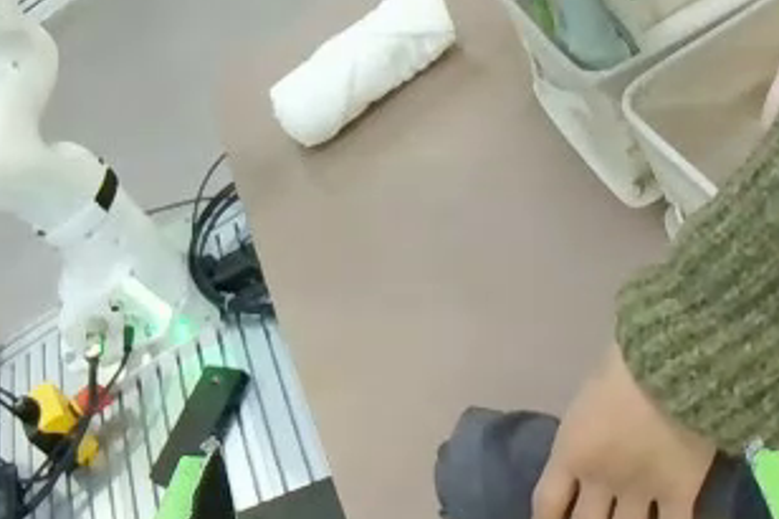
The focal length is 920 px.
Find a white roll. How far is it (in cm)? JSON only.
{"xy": [408, 31], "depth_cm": 94.8}
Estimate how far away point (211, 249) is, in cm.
113.1
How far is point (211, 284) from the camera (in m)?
1.08
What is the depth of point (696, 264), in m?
0.41
